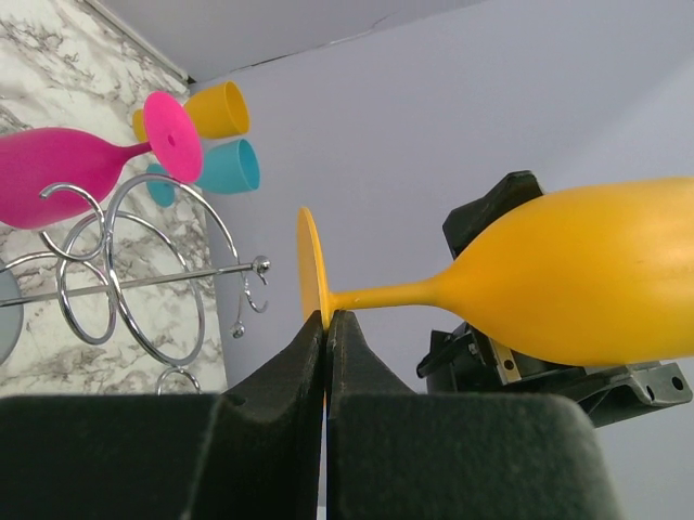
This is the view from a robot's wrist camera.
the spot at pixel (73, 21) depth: 585 millimetres
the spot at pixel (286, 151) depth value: 874 millimetres
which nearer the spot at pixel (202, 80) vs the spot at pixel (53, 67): the spot at pixel (53, 67)
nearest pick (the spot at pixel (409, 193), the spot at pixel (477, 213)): the spot at pixel (477, 213)
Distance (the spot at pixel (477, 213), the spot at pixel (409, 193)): 604 millimetres
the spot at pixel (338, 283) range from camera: 843 millimetres
